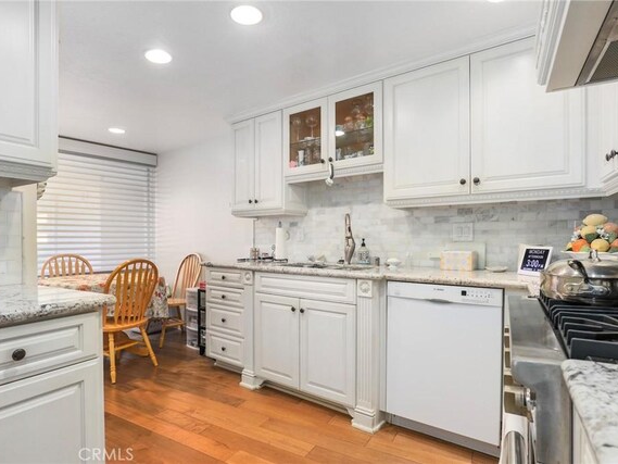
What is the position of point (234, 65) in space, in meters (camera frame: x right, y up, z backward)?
(-0.50, 1.09, -2.32)

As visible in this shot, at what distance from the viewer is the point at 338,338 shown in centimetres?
224

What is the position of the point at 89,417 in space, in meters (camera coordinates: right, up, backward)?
(-0.78, -0.66, -1.23)

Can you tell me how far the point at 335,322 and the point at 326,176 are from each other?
3.52 ft

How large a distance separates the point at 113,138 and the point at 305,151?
2.50 meters

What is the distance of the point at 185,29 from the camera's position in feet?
6.26

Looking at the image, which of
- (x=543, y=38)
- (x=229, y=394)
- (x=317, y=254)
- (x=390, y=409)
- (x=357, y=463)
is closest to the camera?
(x=543, y=38)

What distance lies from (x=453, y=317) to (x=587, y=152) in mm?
1052

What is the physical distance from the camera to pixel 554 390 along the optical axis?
584mm

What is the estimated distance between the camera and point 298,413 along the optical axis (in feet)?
7.51

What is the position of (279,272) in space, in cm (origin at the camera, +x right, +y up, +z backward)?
(-21, -29, -252)

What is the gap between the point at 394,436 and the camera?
2051mm

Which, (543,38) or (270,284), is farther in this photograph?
(270,284)

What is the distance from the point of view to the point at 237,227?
152 inches

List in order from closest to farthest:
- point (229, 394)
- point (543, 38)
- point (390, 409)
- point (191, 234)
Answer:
point (543, 38) < point (390, 409) < point (229, 394) < point (191, 234)

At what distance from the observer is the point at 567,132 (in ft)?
6.02

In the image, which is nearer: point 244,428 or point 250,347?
point 244,428

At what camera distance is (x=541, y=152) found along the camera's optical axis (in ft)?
6.21

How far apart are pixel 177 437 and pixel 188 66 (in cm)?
229

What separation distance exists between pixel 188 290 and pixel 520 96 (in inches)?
131

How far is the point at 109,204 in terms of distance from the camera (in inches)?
167

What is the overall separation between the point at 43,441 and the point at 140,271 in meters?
1.89

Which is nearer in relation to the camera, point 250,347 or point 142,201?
point 250,347
